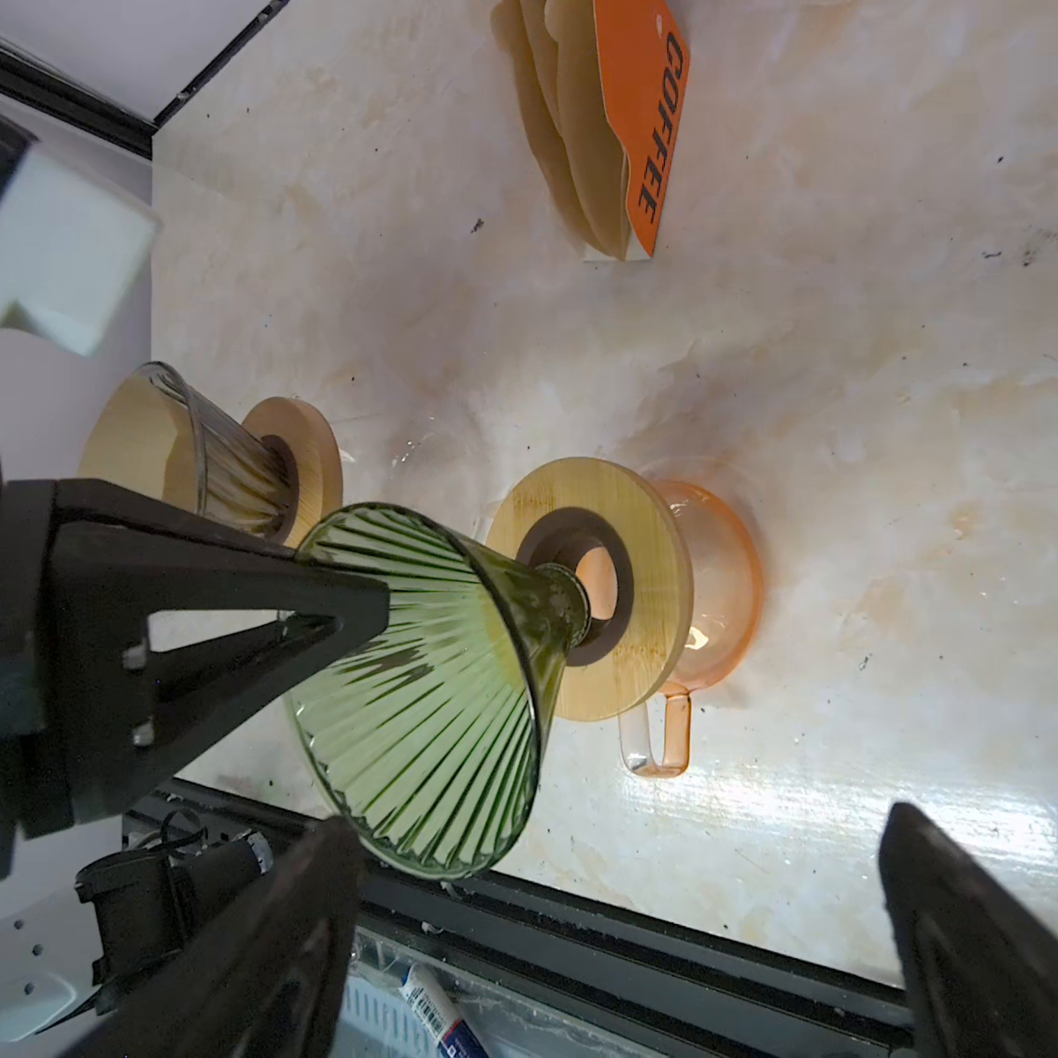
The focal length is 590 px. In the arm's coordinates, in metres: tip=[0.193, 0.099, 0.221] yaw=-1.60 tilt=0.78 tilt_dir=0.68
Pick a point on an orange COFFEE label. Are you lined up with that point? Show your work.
Orange COFFEE label: pixel (647, 124)
Spot straight below the gripper: (863, 657)
Error right in the picture ≈ -0.083 m
Error up in the picture ≈ 0.249 m
Picture right, in the arm's axes = (cos(yaw), sin(yaw)) = (cos(-1.60), sin(-1.60)) = (-0.029, -1.000)
Picture up, in the arm's axes = (-sin(yaw), cos(yaw)) = (1.000, -0.029)
Move = error right * picture right + error up * picture up = -0.083 * (-0.029, -1.000) + 0.249 * (1.000, -0.029) = (0.251, 0.076) m
Goal = tip + move = (0.193, 0.099) + (0.251, 0.076) = (0.444, 0.175) m
Length of the move = sqrt(0.251^2 + 0.076^2) = 0.262 m
Lined up (within 0.02 m)? 0.262 >= 0.02, so no
